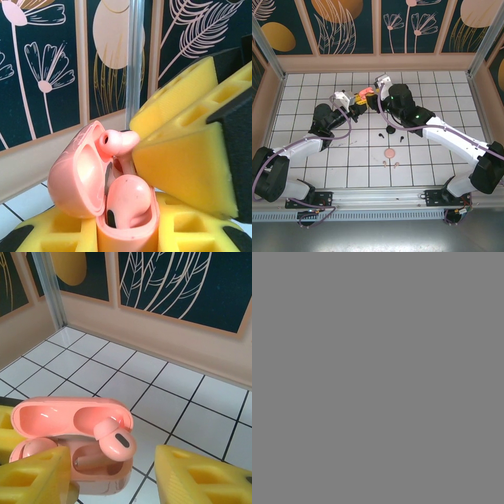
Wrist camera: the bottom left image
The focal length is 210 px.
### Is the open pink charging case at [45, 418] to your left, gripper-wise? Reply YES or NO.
YES

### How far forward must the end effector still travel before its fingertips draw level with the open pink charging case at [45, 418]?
0.6 in in the pointing direction.

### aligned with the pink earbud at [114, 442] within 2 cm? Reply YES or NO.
YES

